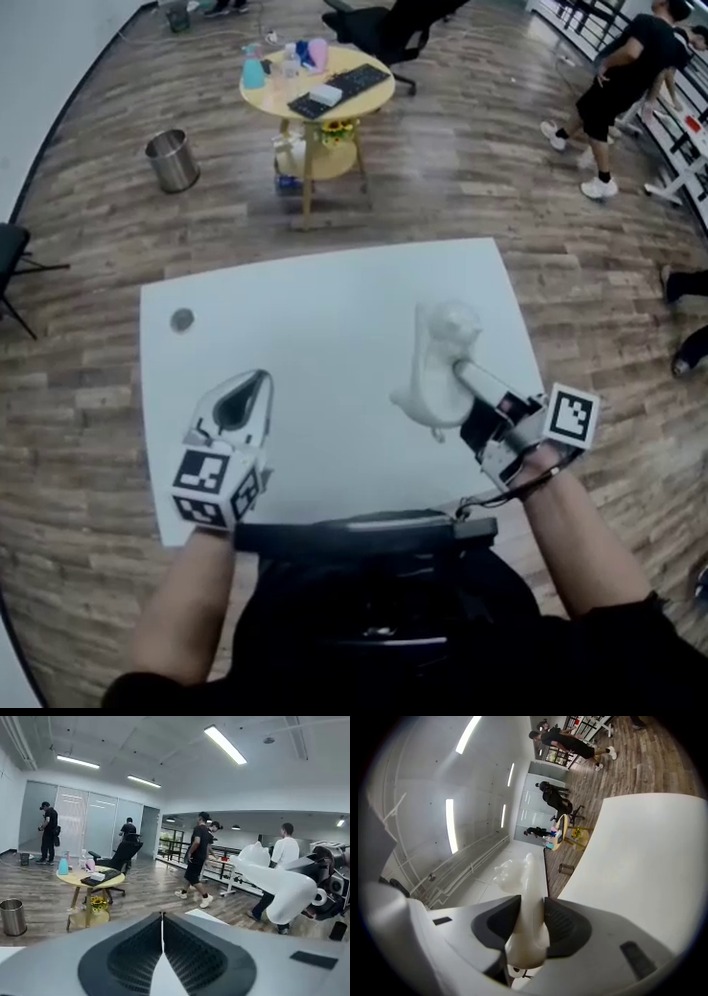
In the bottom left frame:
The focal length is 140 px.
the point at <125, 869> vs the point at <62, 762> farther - The point at <62, 762>.
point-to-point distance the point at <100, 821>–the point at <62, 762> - 2.44 m.
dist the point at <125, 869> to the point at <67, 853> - 1.23 m.
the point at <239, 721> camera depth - 2.13 m.
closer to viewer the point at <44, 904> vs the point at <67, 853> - The point at <67, 853>.
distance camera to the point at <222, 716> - 2.11 m.
